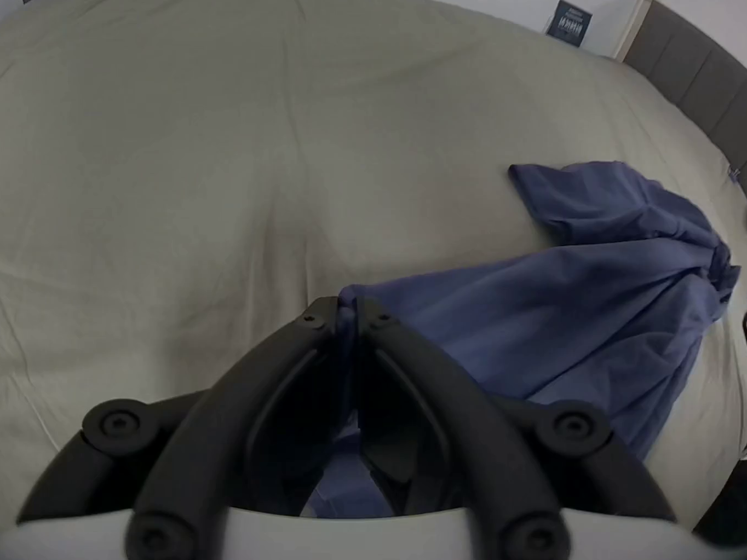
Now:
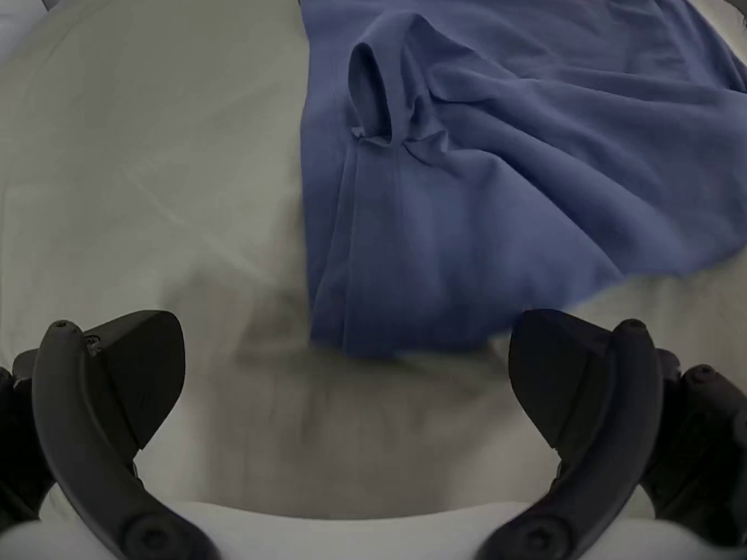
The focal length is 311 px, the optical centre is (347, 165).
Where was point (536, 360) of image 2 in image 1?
on the gripper
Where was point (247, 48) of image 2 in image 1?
[136, 234]
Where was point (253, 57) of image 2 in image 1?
[138, 257]
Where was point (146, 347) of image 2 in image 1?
on the gripper
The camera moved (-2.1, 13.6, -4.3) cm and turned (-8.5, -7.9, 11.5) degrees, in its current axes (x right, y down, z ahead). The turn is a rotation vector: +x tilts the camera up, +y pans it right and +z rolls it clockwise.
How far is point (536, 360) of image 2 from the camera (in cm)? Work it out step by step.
Same point in image 1: it moves with the camera, so can't triangulate
Depth by eye ≈ 6.5 cm
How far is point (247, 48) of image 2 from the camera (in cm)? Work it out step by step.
Same point in image 1: (136, 234)
Lens distortion: too large to triangulate
Depth by eye ≈ 23.2 cm
